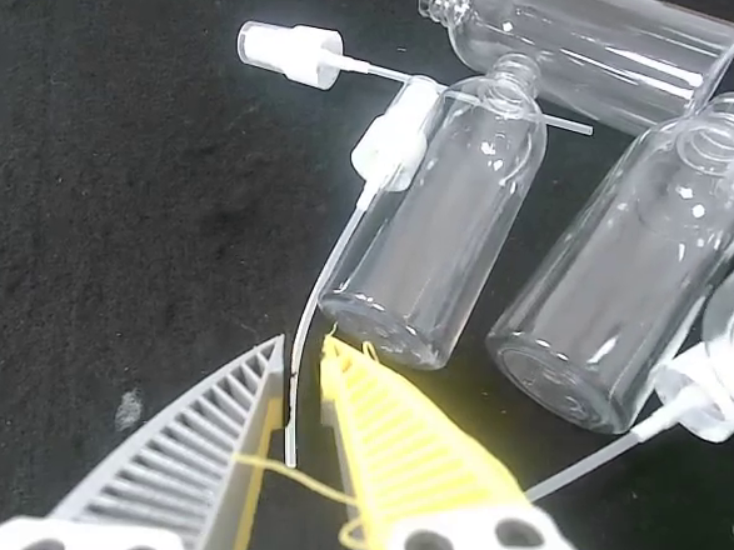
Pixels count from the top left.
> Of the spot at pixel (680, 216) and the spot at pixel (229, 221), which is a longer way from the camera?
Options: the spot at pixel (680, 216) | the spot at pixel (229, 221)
the spot at pixel (229, 221)
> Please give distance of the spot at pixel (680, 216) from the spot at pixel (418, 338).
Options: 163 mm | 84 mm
84 mm
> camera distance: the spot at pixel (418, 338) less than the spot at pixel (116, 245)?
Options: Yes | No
Yes
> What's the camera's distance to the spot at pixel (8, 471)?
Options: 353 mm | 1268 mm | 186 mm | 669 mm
186 mm
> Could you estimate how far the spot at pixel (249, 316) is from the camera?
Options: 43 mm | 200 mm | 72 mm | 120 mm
200 mm
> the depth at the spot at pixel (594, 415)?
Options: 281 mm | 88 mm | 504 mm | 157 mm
157 mm
